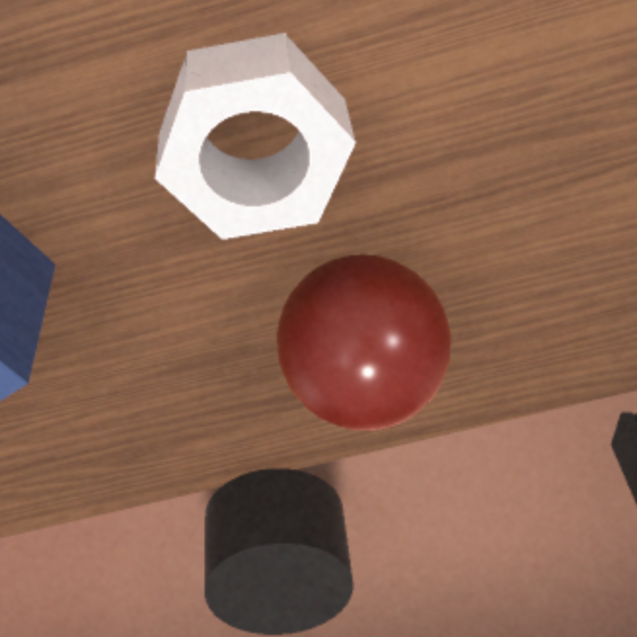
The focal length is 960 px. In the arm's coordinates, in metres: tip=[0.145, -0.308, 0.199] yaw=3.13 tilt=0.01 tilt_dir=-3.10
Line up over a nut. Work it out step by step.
Nut: pixel (262, 182)
Where the gripper would land: (257, 108)
Offset right in the picture ≈ 0.000 m
Offset up in the picture ≈ -0.014 m
Picture right, in the arm's axes = (cos(yaw), sin(yaw)) = (cos(3.13), sin(3.13)) = (-1.000, 0.012)
Picture up, in the arm's axes = (-sin(yaw), cos(yaw)) = (-0.012, -1.000)
Move = offset right * picture right + offset up * picture up = 0.000 * (-1.000, 0.012) + (-0.014) * (-0.012, -1.000) = (0.000, 0.014) m
Target = tip + move = (0.145, -0.308) + (0.000, 0.014) = (0.145, -0.294) m
Length of the move = sqrt(0.000^2 + 0.014^2) = 0.014 m
Lined up to begin with (within 0.02 m)? 0.014 < 0.02, so yes
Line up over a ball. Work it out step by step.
Ball: pixel (363, 341)
Where the gripper would land: (257, 108)
Offset right in the picture ≈ 0.022 m
Offset up in the picture ≈ -0.040 m
Picture right, in the arm's axes = (cos(yaw), sin(yaw)) = (cos(3.13), sin(3.13)) = (-1.000, 0.012)
Picture up, in the arm's axes = (-sin(yaw), cos(yaw)) = (-0.012, -1.000)
Move = offset right * picture right + offset up * picture up = 0.022 * (-1.000, 0.012) + (-0.040) * (-0.012, -1.000) = (-0.022, 0.040) m
Target = tip + move = (0.145, -0.308) + (-0.022, 0.040) = (0.123, -0.268) m
Length of the move = sqrt((-0.022)^2 + 0.040^2) = 0.046 m
Lined up to begin with (within 0.02 m)? 0.046 >= 0.02, so no
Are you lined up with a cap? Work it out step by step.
Cap: pixel (275, 552)
Where the gripper would land: (257, 108)
Offset right in the picture ≈ 0.005 m
Offset up in the picture ≈ -0.128 m
Picture right, in the arm's axes = (cos(yaw), sin(yaw)) = (cos(3.13), sin(3.13)) = (-1.000, 0.012)
Picture up, in the arm's axes = (-sin(yaw), cos(yaw)) = (-0.012, -1.000)
Move = offset right * picture right + offset up * picture up = 0.005 * (-1.000, 0.012) + (-0.128) * (-0.012, -1.000) = (-0.003, 0.128) m
Target = tip + move = (0.145, -0.308) + (-0.003, 0.128) = (0.142, -0.180) m
Length of the move = sqrt((-0.003)^2 + 0.128^2) = 0.128 m
Lined up (within 0.02 m)? 0.128 >= 0.02, so no
